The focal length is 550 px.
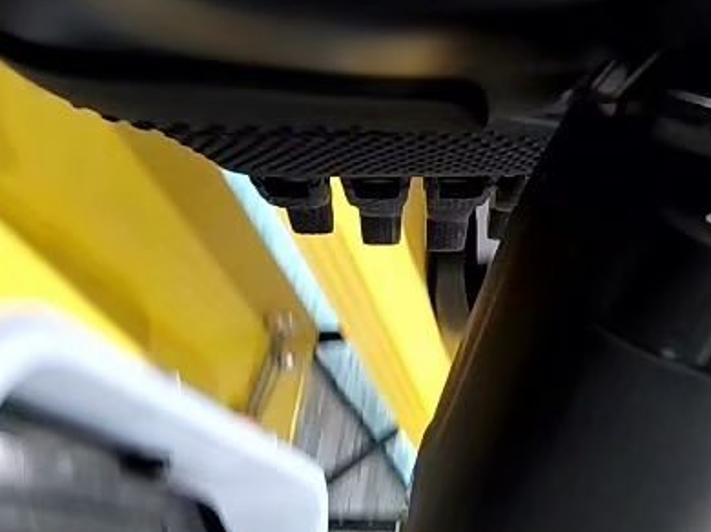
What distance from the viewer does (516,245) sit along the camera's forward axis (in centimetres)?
6.2

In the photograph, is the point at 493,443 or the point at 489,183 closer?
the point at 493,443

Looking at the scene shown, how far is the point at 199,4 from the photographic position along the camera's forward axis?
5.1 centimetres

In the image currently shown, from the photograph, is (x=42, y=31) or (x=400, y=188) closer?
(x=42, y=31)

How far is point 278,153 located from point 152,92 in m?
0.028

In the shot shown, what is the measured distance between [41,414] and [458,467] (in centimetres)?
33.4

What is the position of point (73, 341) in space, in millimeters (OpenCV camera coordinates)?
(-143, 39, 304)

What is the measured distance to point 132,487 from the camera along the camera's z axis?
40.2 centimetres

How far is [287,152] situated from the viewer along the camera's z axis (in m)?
0.088

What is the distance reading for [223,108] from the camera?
6.6 centimetres

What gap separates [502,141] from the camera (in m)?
0.078

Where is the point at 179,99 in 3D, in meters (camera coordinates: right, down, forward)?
(-0.019, -0.018, 0.065)

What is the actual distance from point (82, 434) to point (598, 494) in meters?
0.376

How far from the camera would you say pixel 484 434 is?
64mm

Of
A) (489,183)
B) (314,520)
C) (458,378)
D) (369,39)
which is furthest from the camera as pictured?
(314,520)

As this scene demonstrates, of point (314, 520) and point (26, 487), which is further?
point (314, 520)

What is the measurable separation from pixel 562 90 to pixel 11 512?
379 mm

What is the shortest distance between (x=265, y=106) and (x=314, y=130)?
0.011 meters

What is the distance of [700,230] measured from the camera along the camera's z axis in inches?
1.85

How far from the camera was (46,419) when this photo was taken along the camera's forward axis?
0.342 meters

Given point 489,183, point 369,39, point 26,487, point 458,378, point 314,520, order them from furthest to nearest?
1. point 314,520
2. point 26,487
3. point 489,183
4. point 458,378
5. point 369,39

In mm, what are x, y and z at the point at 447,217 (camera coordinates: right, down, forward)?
(23, -12, 135)

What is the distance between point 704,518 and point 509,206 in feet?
0.267
